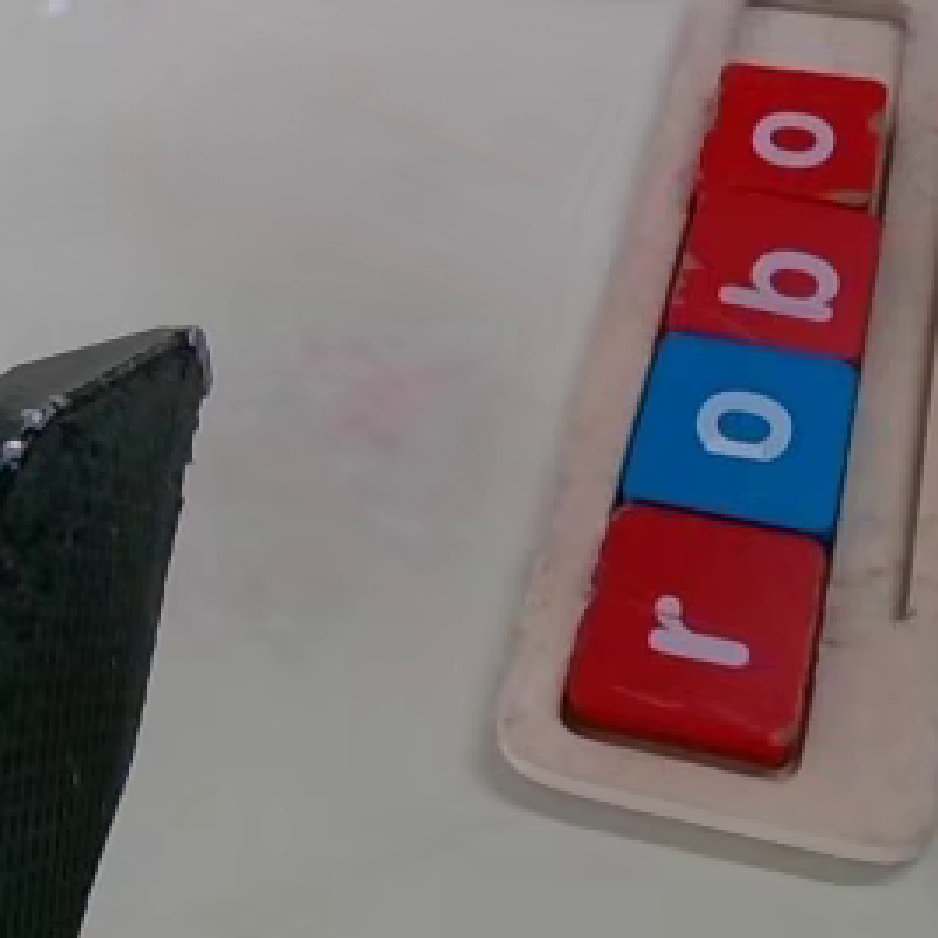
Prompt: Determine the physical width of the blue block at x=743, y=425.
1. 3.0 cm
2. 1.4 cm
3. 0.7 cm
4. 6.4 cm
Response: 1

